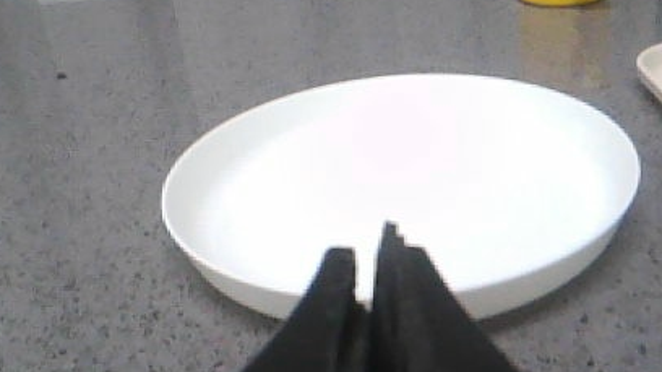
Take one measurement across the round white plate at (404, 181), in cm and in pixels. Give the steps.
True size: about 17.1 cm
Edge pixels: (161, 196), (635, 196)
Size in pixels = 635 - 161 = 474 px
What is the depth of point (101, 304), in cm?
27.9
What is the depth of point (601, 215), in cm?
28.8
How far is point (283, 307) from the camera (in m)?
0.247
